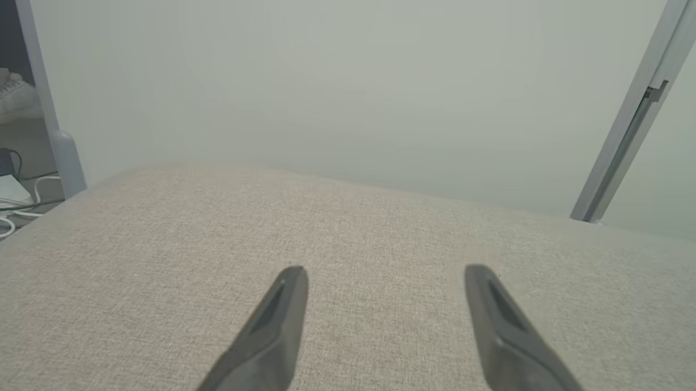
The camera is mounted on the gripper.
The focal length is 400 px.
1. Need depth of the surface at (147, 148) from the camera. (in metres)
0.79 metres
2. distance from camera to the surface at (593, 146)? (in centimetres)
65 centimetres
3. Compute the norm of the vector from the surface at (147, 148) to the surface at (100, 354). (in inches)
26 inches
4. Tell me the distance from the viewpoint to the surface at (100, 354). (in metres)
0.21 metres
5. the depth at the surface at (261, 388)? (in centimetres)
7 centimetres
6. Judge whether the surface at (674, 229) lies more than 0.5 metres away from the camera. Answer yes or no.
yes
